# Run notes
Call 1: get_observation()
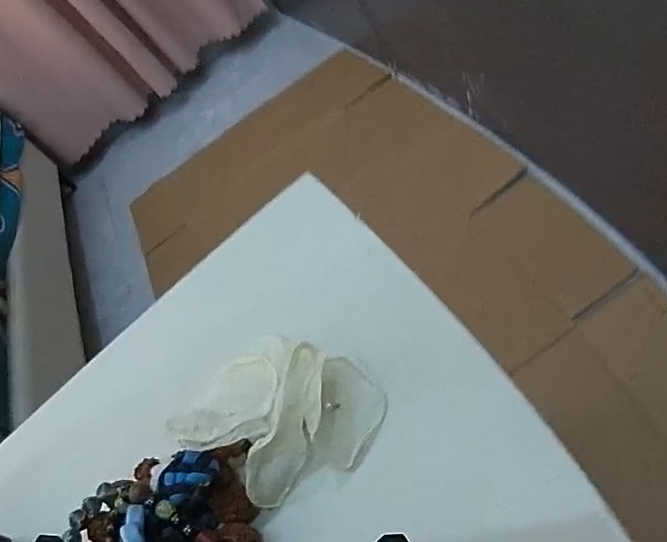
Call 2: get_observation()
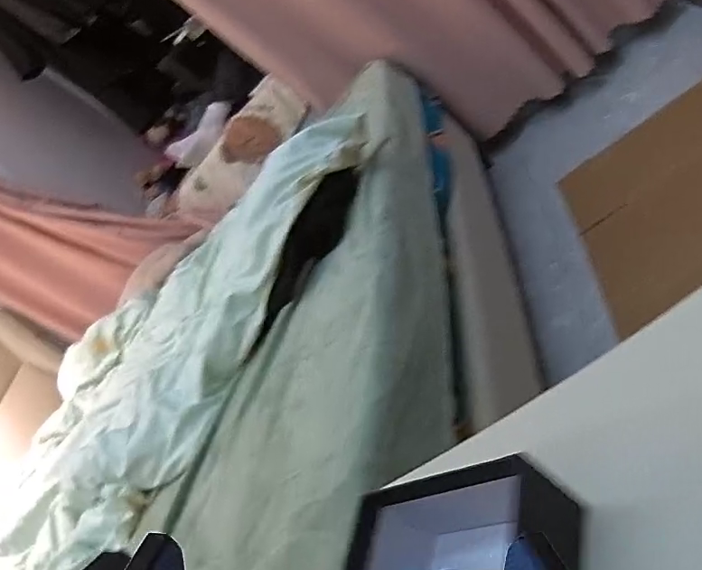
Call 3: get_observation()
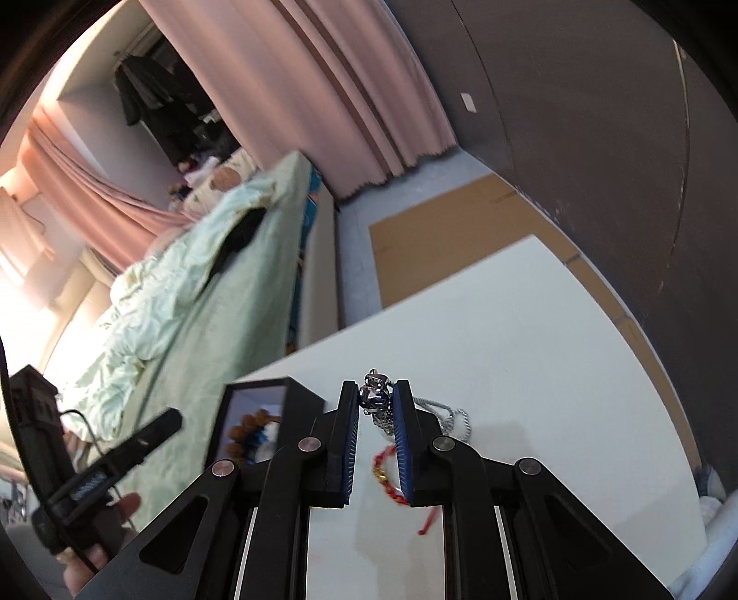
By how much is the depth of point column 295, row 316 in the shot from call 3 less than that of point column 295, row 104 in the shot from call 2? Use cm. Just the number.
99.6

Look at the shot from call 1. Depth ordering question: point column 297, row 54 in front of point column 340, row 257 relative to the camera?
Nope

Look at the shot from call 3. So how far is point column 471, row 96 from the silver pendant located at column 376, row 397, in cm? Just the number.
122.7

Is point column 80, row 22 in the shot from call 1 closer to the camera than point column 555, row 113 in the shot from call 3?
Nope

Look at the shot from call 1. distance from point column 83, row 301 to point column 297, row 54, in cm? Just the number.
82.1

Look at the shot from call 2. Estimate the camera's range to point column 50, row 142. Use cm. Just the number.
209.6

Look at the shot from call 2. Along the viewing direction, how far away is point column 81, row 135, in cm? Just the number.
225.4

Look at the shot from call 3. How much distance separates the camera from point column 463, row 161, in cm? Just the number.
129.3

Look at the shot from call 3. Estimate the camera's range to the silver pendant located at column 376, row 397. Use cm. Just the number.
10.9

